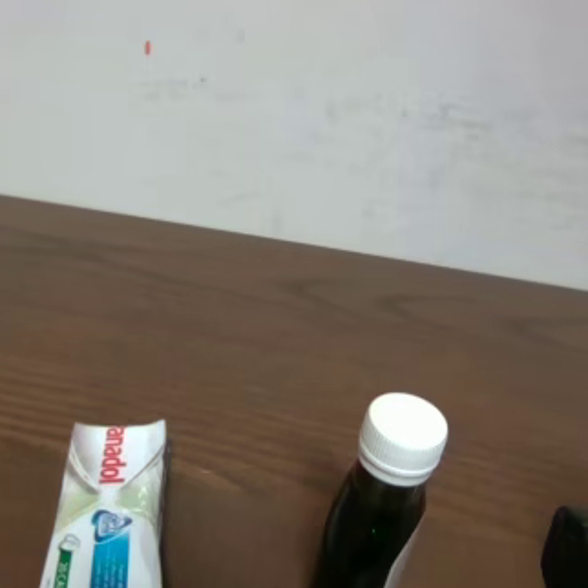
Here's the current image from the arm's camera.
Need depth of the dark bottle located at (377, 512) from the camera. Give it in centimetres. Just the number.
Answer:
22.0
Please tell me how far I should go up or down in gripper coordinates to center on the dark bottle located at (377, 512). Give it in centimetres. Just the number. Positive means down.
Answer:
8.5
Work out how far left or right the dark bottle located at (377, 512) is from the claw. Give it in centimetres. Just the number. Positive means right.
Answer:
4.8
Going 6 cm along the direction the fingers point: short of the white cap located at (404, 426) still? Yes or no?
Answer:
Yes
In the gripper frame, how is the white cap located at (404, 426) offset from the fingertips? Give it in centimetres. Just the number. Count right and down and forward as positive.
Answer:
(5.6, 5.2, 10.6)
